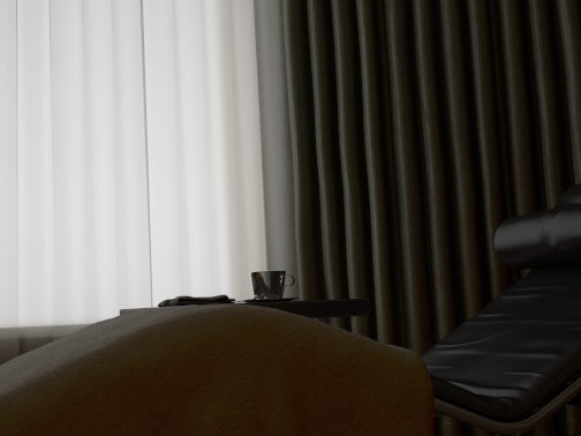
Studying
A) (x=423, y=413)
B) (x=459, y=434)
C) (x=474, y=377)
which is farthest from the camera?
(x=459, y=434)

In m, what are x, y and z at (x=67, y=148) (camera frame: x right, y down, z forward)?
(-0.77, -0.24, 3.46)

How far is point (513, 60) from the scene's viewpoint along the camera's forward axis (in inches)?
134

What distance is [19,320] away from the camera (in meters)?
3.37

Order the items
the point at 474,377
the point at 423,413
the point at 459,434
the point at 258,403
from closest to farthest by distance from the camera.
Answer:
the point at 258,403 → the point at 423,413 → the point at 474,377 → the point at 459,434

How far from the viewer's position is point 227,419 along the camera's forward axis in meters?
1.64

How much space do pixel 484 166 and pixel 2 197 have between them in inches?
63.2

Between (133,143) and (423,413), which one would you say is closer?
(423,413)

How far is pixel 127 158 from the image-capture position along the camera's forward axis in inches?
139

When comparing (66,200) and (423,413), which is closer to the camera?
(423,413)

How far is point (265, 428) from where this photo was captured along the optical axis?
5.45 ft

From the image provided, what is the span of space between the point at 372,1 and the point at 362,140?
1.60 feet

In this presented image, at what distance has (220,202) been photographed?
3657 millimetres

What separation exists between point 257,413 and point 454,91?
2.02 m

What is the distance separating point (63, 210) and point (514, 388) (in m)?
1.92

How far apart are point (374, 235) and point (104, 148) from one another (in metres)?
0.98

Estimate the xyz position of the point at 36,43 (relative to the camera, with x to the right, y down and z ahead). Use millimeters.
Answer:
(-879, -604, 3448)

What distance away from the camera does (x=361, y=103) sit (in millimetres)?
3622

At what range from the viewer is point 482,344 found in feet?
7.51

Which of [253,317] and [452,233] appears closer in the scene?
[253,317]

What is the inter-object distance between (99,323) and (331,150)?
1669 millimetres

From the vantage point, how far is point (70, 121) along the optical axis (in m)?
3.48

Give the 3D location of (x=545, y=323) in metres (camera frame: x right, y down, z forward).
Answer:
(0.53, 0.22, 2.19)
